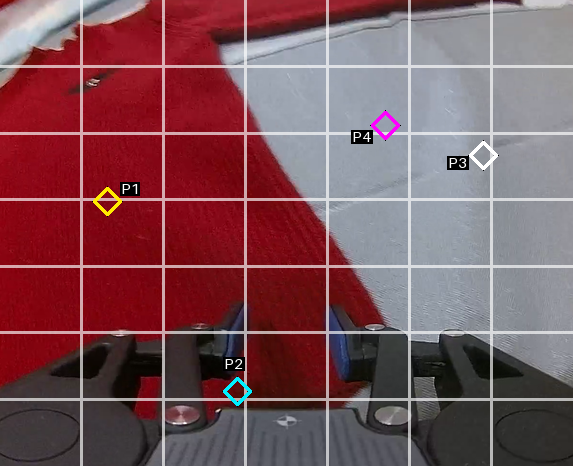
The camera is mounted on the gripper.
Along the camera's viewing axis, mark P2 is 16.2 centimeters out.
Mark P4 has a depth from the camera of 25.4 centimeters.
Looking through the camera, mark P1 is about 25.0 centimeters away.
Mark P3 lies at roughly 22.5 centimeters from the camera.
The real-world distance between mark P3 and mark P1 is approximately 28.0 centimeters.
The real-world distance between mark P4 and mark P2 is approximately 20.6 centimeters.
